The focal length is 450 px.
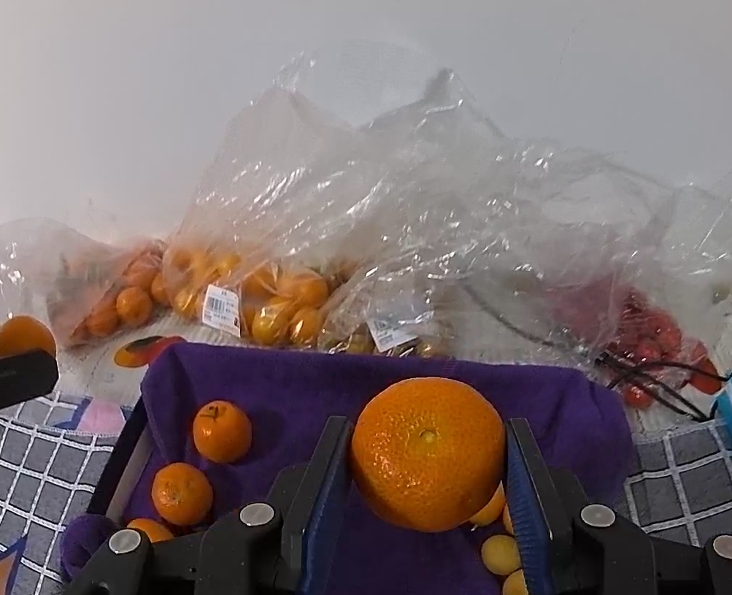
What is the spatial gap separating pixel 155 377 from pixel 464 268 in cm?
24.7

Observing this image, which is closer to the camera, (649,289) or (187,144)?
(649,289)

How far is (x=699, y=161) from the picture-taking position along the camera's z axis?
13.07 inches

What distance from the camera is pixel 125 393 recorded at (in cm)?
35.6

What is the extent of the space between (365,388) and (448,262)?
10.6cm

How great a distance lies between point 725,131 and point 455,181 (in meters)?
0.295

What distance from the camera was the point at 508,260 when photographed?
0.275 m

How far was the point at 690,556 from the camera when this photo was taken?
2.19 inches

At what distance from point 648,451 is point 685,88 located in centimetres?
31.5

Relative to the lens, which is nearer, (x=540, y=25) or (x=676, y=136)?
(x=540, y=25)

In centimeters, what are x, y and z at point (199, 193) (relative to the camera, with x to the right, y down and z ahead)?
(-14.4, -8.8, 36.0)

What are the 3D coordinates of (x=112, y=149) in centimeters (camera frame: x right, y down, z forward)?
(-28.3, -16.2, 41.9)

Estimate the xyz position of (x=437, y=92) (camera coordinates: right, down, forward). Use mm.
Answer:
(56, -173, 348)

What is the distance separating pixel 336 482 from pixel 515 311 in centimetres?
24.6

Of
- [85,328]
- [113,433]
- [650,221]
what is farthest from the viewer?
[85,328]

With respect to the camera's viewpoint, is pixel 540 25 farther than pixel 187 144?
No

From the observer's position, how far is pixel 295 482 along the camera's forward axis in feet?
0.286

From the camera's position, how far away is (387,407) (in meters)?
0.109

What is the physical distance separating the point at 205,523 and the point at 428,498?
0.226m

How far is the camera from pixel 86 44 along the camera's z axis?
343 millimetres

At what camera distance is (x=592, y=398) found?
26.8cm

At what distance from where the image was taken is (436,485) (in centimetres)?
9.4

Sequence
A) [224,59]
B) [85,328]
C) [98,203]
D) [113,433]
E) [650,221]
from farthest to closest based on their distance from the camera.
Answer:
[98,203], [85,328], [224,59], [113,433], [650,221]
